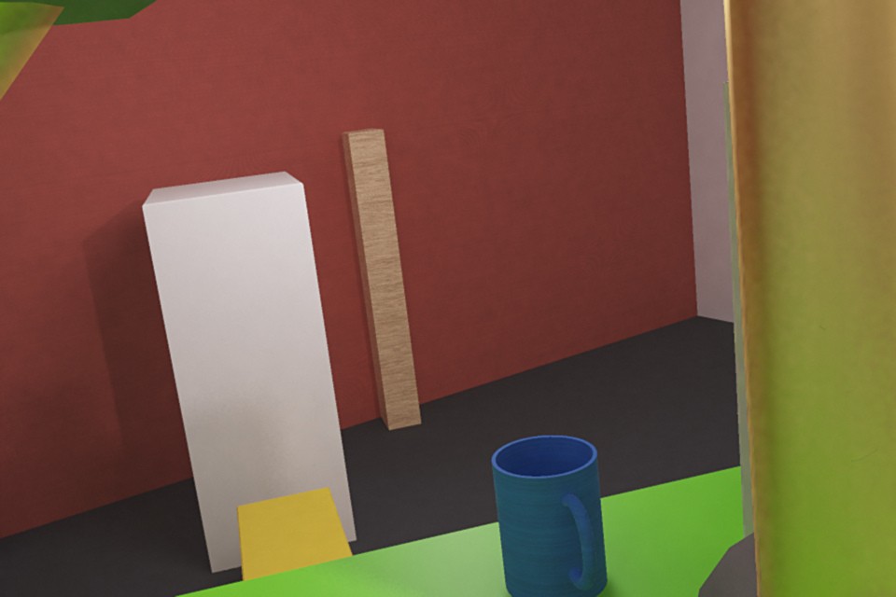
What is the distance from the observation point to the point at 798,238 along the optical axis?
11.71 inches

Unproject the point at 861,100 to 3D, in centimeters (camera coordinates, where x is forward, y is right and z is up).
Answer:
(27.7, 12.4, 5.9)

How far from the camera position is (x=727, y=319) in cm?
478.3

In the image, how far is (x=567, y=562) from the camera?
0.721 m

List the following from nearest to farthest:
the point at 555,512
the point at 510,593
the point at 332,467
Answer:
the point at 555,512 < the point at 510,593 < the point at 332,467

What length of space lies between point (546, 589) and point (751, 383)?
0.442 m

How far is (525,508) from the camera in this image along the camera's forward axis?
716 millimetres

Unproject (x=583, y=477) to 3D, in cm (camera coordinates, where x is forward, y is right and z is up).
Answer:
(71.5, 10.5, -13.8)

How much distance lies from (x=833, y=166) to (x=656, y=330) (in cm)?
458.9

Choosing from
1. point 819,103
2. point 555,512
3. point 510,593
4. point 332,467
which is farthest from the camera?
point 332,467

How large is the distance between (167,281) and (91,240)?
0.815 metres

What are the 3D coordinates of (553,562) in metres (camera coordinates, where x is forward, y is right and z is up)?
(0.721, 0.082, -0.206)

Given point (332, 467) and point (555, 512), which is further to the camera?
point (332, 467)

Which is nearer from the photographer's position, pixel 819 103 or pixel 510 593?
pixel 819 103

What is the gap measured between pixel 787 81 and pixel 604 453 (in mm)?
3146

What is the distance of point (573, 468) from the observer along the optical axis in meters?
0.780

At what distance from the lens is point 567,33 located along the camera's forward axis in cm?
424.6

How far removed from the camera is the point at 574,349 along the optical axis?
4.521m

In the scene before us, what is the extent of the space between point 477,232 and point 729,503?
3297mm

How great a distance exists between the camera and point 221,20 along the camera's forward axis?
11.144 ft

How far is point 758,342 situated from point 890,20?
0.113 metres

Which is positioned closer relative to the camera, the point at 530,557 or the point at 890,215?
the point at 890,215

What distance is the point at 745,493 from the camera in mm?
735
